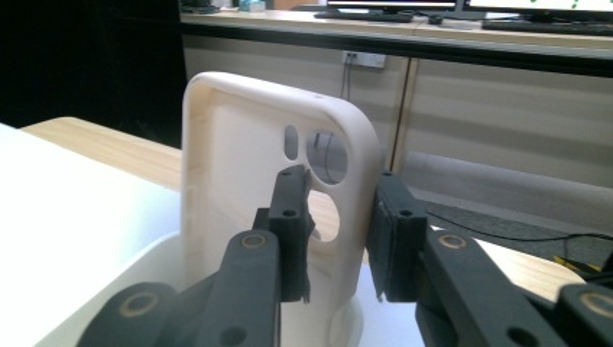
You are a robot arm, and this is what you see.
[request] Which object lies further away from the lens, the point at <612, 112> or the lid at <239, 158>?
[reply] It would be the point at <612, 112>.
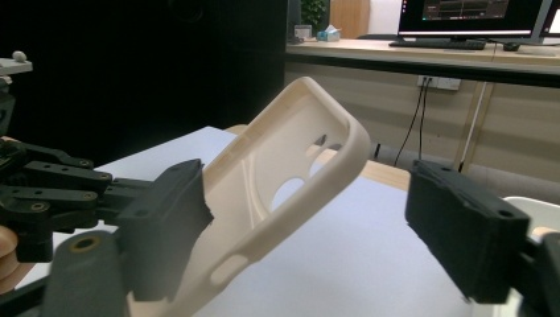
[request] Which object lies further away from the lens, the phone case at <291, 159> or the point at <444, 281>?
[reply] It would be the point at <444, 281>.
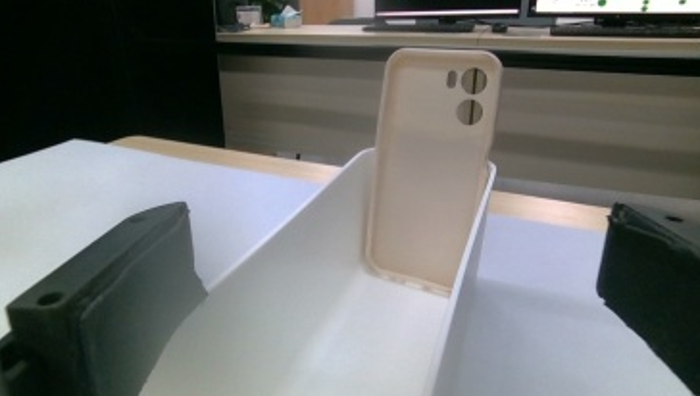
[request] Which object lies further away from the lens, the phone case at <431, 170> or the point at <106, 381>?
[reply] It would be the phone case at <431, 170>.
